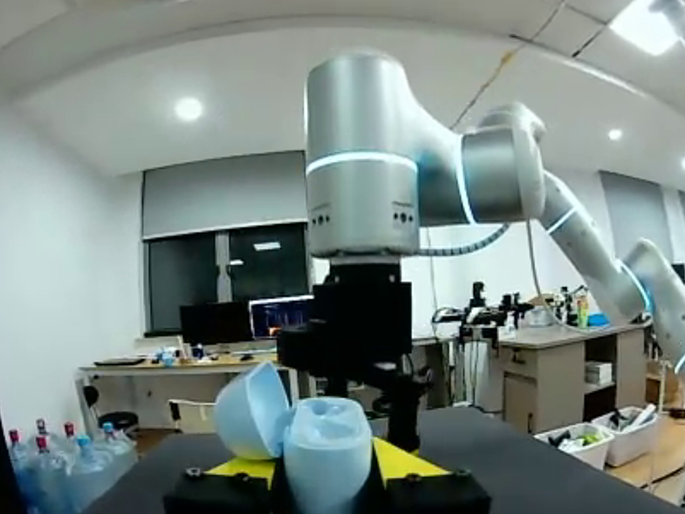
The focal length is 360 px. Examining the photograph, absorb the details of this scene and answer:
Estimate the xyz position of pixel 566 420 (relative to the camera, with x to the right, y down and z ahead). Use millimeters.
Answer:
(1223, 828, 1511)

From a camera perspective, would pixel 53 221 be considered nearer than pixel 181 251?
Yes

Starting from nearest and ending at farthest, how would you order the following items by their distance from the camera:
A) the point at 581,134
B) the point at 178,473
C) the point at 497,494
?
the point at 497,494
the point at 178,473
the point at 581,134

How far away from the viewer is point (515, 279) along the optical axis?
3.05 metres

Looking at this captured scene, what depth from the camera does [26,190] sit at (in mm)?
1684

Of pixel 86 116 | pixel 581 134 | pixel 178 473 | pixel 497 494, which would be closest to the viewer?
pixel 497 494

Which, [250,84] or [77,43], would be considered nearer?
[77,43]

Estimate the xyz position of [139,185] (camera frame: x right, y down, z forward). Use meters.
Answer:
(-1.930, -0.750, 3.028)

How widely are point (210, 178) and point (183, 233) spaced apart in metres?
0.57

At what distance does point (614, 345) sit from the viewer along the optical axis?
1.65 metres

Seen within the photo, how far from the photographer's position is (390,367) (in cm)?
27.1

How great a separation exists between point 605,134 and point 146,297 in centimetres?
459.4

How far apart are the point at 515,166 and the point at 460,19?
1965 millimetres

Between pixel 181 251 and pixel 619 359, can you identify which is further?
pixel 181 251

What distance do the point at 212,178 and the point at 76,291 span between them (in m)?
1.58

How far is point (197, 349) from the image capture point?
2.33 m

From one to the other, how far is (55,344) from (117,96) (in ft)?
5.69

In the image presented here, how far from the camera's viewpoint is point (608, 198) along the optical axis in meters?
3.36

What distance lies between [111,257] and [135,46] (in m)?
2.01

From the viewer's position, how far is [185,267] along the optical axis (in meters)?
3.06

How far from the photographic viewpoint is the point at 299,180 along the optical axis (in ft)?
10.54

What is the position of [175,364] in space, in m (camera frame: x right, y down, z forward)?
(-1.103, 0.685, 2.105)

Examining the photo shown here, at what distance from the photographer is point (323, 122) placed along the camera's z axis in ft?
0.93
